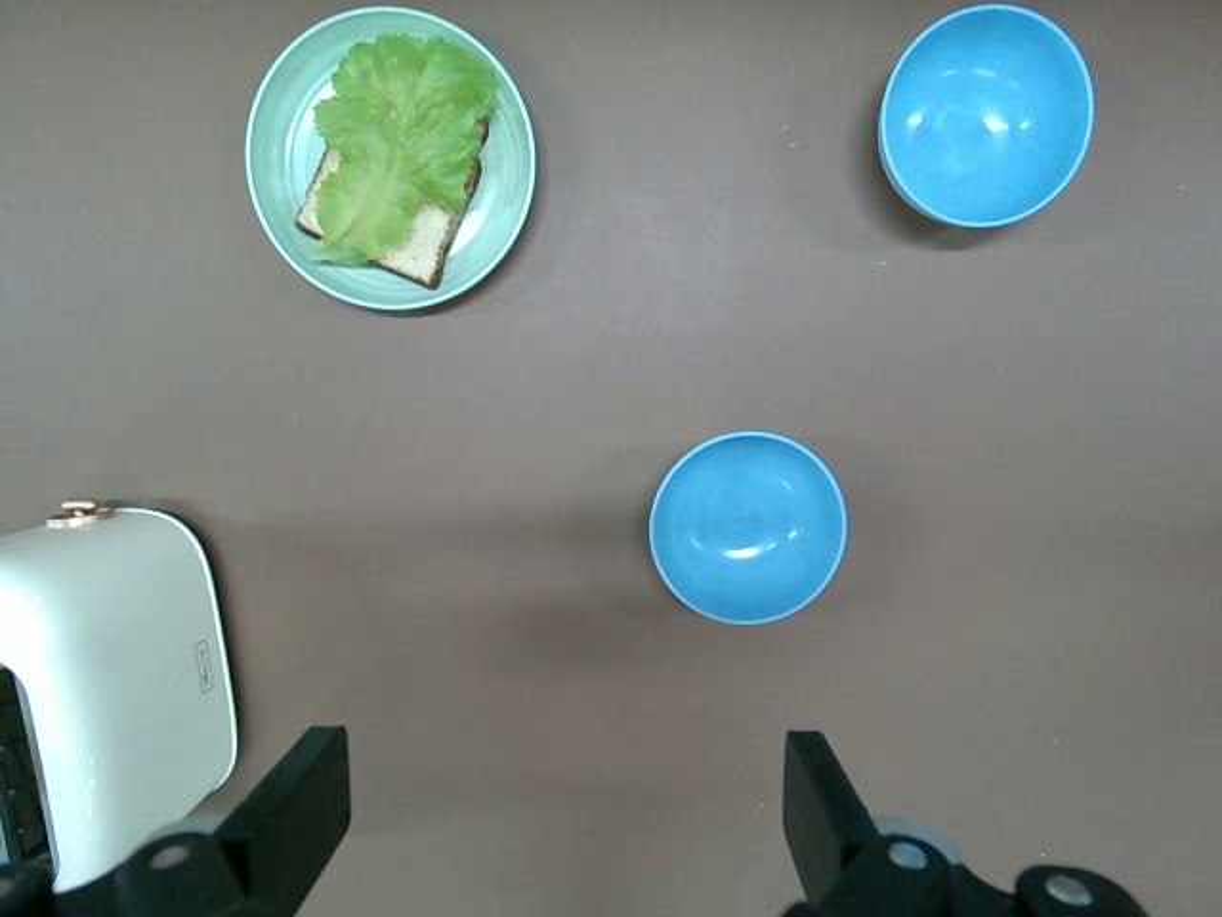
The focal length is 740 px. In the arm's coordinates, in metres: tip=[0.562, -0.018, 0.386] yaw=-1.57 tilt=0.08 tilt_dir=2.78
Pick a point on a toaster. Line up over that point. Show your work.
Toaster: at (117, 692)
Where the gripper would land: (618, 464)
Error right in the picture ~ -0.300 m
Error up in the picture ~ -0.113 m
Picture right, in the arm's axes = (cos(yaw), sin(yaw)) = (cos(-1.57), sin(-1.57)) = (0.001, -1.000)
Picture up, in the arm's axes = (-sin(yaw), cos(yaw)) = (1.000, 0.001)
Move = error right * picture right + error up * picture up = -0.300 * (0.001, -1.000) + (-0.113) * (1.000, 0.001) = (-0.113, 0.300) m
Target = tip + move = (0.562, -0.018) + (-0.113, 0.300) = (0.449, 0.282) m
Length of the move = sqrt((-0.113)**2 + 0.300**2) = 0.321 m
Lined up to begin with (within 0.02 m)? 0.321 >= 0.02, so no
